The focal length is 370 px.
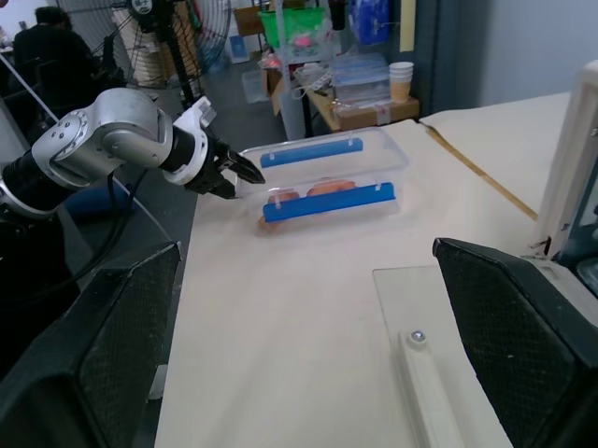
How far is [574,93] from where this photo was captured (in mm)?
248

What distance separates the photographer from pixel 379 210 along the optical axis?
454 mm

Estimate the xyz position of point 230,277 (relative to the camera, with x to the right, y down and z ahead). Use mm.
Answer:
(-66, 60, 390)

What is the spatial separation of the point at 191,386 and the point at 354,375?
129mm

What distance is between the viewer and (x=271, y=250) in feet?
1.38

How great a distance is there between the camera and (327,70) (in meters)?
1.34

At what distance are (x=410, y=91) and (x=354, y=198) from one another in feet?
2.52

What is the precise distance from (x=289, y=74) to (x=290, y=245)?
1377 millimetres

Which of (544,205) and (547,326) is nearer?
(547,326)

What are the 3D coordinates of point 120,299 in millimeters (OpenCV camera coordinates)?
(-31, 14, 67)

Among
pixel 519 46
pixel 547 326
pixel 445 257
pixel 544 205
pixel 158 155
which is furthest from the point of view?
pixel 519 46

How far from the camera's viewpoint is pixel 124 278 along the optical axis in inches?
2.80

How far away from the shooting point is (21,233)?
1.234 feet

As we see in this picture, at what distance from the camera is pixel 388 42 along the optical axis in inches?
42.59

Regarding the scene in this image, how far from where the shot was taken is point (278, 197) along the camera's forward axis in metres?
0.41

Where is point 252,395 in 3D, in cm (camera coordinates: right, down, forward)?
(-3.1, 13.2, 27.8)

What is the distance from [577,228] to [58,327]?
13.54 inches

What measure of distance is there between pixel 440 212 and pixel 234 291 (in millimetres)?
252

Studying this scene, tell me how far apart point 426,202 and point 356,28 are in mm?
847

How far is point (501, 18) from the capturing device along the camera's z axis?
92.4cm

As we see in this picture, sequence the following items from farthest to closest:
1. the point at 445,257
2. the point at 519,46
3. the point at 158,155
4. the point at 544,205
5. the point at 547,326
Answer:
the point at 519,46
the point at 158,155
the point at 544,205
the point at 445,257
the point at 547,326

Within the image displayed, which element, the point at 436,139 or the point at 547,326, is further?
the point at 436,139
